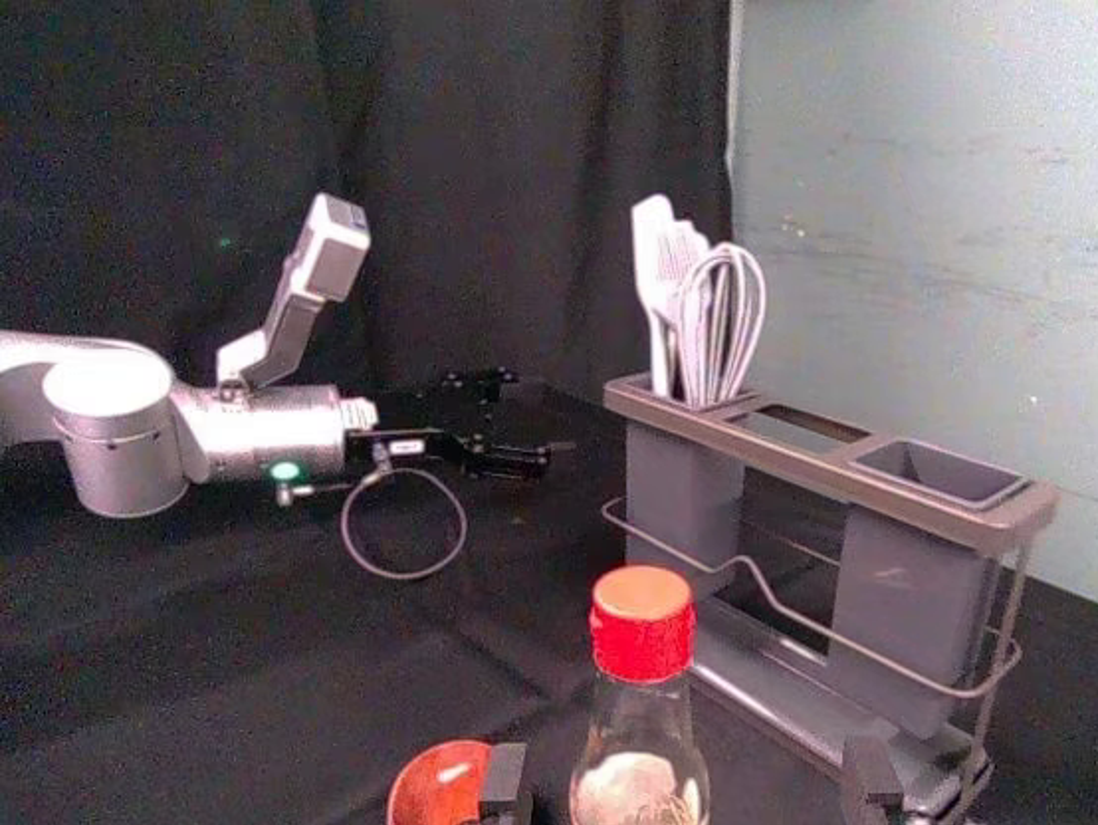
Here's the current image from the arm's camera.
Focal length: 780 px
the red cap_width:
3.0 centimeters
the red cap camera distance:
21.9 centimeters
